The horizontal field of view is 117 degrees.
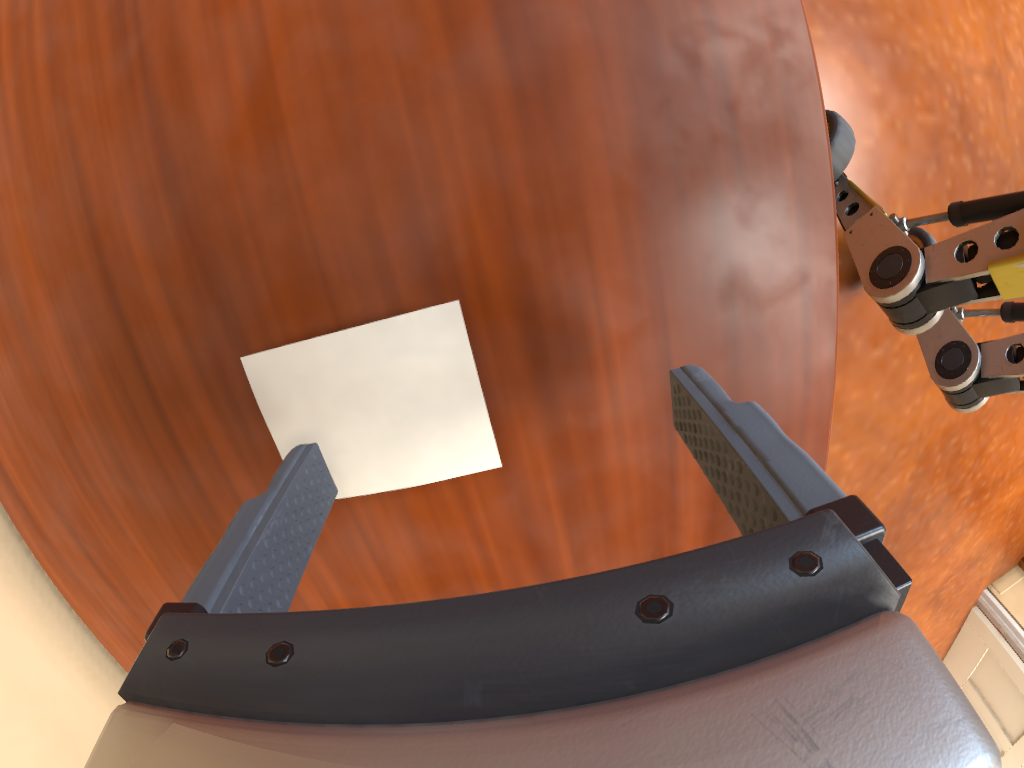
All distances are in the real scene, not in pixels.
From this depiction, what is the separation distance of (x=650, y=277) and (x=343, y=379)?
0.390 ft

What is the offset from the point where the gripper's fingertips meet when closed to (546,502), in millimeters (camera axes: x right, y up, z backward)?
(20, -35, -58)

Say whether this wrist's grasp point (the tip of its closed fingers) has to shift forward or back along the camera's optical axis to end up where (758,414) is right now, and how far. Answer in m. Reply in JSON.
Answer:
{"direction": "back", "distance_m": 0.042}

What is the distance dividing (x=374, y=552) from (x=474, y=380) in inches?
3.89

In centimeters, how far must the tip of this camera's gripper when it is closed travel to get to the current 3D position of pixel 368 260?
7.5

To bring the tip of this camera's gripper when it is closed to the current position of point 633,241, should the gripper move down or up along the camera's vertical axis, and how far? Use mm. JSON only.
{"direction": "up", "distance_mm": 66}

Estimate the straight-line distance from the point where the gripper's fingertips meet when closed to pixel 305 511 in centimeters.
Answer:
6.1

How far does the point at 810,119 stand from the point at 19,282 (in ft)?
1.164

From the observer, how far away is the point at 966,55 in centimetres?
72.8

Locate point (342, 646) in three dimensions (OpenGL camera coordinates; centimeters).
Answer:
(-2.3, -3.5, -5.8)

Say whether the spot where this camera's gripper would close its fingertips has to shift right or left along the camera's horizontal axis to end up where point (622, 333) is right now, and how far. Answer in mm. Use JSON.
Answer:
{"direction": "right", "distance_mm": 46}

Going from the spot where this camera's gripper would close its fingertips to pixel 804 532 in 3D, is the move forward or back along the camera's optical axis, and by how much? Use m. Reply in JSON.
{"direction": "back", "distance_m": 0.094}

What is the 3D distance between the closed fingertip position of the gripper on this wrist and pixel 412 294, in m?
0.059

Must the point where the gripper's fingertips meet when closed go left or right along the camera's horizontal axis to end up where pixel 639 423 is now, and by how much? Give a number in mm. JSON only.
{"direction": "right", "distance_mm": 57}

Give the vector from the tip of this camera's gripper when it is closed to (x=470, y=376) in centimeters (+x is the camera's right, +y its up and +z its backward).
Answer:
(-1.0, 1.9, -3.2)

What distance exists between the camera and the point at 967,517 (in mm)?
1361

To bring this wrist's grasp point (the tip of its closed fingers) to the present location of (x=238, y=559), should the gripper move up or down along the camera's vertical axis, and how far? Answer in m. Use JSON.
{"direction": "down", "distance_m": 0.025}

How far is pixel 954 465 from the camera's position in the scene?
1.239m

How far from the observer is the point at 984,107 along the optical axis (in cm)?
78.3

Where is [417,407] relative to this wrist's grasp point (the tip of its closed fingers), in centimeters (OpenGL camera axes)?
(-3.0, 0.7, -3.5)
